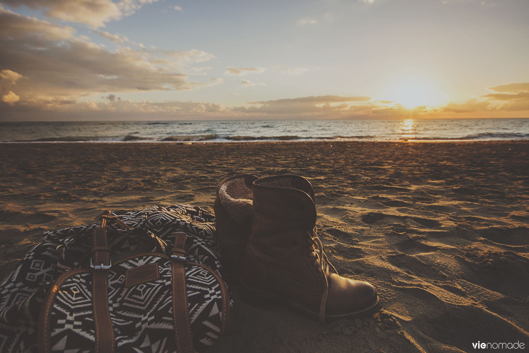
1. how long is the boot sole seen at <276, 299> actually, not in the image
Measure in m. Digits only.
0.266
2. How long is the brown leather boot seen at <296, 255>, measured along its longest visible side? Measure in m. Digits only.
0.284
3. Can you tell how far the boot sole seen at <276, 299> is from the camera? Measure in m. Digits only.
0.549
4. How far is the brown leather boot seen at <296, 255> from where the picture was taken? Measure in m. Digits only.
0.521
